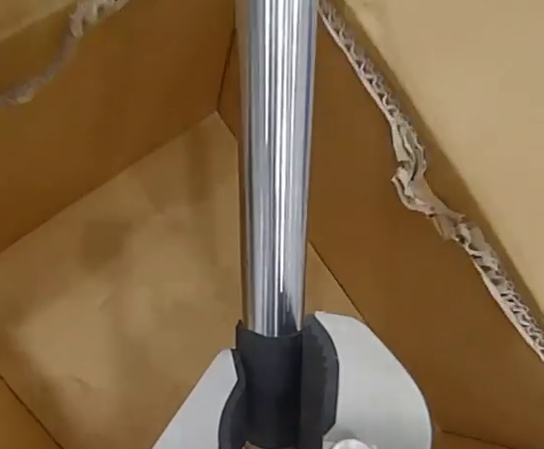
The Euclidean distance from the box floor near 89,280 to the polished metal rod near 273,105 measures 25.0cm.
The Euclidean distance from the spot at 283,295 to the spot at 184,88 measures 21.0cm.
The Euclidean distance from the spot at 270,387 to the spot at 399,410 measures 3.5cm.
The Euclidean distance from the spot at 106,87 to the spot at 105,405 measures 18.8cm.
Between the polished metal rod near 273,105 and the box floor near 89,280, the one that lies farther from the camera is the box floor.
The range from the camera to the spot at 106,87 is 23.9cm.
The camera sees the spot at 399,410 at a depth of 8.8cm.
